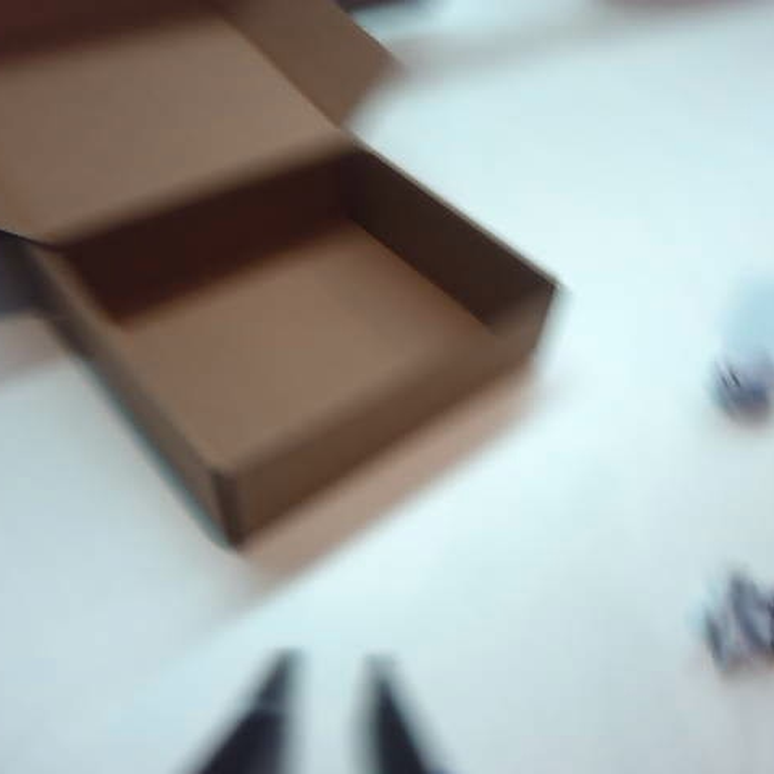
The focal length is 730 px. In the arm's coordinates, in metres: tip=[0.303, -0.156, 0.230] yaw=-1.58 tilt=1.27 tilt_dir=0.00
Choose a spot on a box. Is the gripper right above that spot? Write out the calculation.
Box: pixel (282, 305)
Where the gripper would land: below the image
Error right in the image ≈ -0.071 m
Error up in the image ≈ 0.305 m
Image right, in the arm's axes = (cos(yaw), sin(yaw)) = (cos(-1.58), sin(-1.58)) = (-0.009, -1.000)
Image up, in the arm's axes = (-sin(yaw), cos(yaw)) = (1.000, -0.009)
Move = error right × image right + error up × image up = -0.071 × (-0.009, -1.000) + 0.305 × (1.000, -0.009) = (0.306, 0.068) m
Target = tip + move = (0.303, -0.156) + (0.306, 0.068) = (0.609, -0.088) m
Length of the move = √(0.306² + 0.068²) = 0.313 m
Lined up (within 0.02 m)? 0.313 ≥ 0.02, so no
